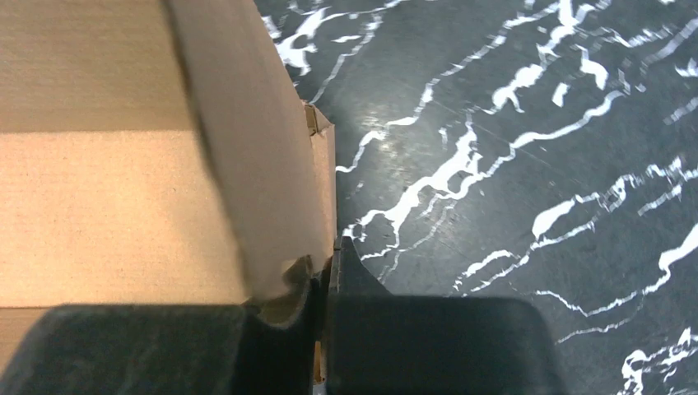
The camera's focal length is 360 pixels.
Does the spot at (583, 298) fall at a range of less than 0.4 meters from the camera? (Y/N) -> Y
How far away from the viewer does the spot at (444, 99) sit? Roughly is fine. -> 0.18 meters
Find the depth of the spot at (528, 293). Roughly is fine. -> 0.20 meters
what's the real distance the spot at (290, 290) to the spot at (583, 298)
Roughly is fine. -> 0.18 meters
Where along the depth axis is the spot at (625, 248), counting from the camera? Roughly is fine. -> 0.19 meters
